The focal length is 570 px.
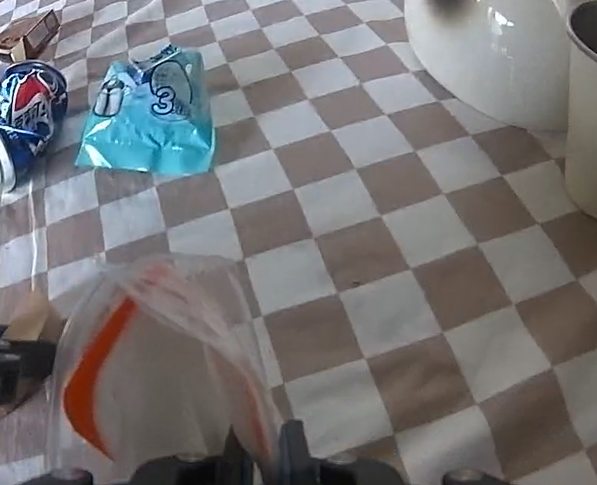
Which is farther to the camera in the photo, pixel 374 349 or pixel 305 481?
pixel 374 349

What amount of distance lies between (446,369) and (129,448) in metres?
0.162

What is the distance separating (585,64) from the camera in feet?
0.742

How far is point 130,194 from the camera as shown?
1.139 ft

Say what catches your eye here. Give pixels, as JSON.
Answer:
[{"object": "clear plastic bag", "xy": [150, 343]}]

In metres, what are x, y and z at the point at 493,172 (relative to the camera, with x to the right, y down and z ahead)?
(0.112, -0.041, 0.316)

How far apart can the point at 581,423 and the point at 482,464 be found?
4.9 cm

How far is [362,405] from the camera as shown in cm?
23.7

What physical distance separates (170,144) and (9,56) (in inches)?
10.25

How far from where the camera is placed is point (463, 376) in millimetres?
239

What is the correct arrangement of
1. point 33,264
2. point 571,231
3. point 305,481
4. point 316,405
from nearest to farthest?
point 305,481, point 316,405, point 571,231, point 33,264

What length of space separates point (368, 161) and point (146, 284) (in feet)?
0.753

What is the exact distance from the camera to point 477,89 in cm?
34.0

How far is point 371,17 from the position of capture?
17.53 inches

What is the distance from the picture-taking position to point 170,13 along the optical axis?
50.7 cm

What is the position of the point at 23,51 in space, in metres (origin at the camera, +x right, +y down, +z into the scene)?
(-0.260, -0.189, 0.487)

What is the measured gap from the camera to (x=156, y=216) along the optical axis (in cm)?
33.1

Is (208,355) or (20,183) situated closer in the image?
(208,355)
